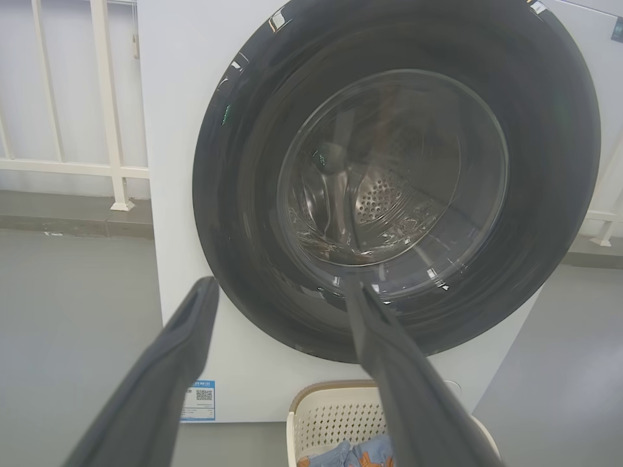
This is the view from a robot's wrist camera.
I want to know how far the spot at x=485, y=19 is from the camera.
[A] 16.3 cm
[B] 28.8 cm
B
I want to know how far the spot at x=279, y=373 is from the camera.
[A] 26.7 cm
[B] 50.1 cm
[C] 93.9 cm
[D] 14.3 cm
B
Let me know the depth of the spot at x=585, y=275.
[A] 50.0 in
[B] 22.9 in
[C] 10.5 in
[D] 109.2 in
A
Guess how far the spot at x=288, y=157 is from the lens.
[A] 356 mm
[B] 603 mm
A
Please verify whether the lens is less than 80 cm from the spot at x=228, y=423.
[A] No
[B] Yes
B
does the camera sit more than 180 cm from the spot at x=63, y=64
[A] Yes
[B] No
B
